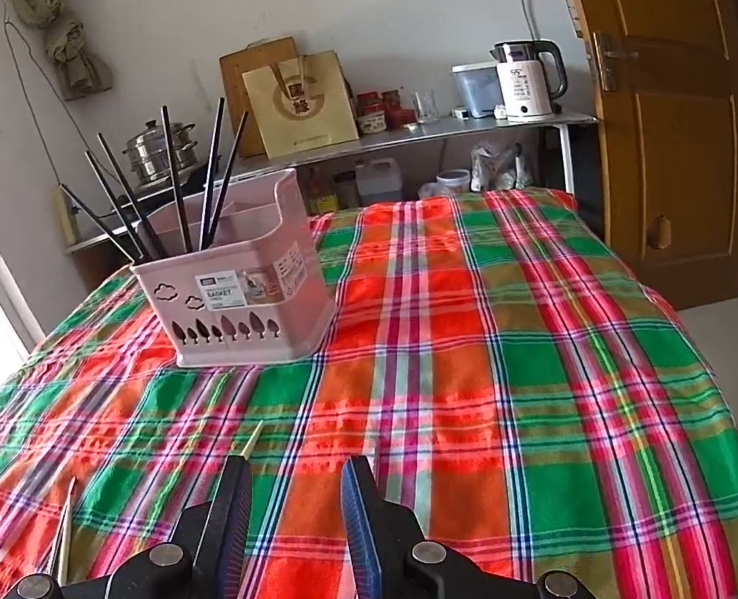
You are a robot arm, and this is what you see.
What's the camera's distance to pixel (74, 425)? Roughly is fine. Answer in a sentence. The depth of pixel (74, 425) is 332 mm.
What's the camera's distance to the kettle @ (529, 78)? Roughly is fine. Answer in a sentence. The depth of the kettle @ (529, 78) is 1076 mm.
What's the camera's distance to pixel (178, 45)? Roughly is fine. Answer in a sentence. The depth of pixel (178, 45) is 1467 mm.
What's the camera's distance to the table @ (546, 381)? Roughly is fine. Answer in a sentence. The depth of the table @ (546, 381) is 275 mm.
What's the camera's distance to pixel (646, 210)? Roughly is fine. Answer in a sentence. The depth of pixel (646, 210) is 1244 mm.
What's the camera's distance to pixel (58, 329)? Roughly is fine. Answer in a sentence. The depth of pixel (58, 329) is 560 mm.
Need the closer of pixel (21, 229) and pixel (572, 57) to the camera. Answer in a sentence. Between pixel (21, 229) and pixel (572, 57), the lens is nearest to pixel (21, 229).
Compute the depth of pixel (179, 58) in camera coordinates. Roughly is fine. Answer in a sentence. The range from the camera to pixel (179, 58) is 1493 mm.
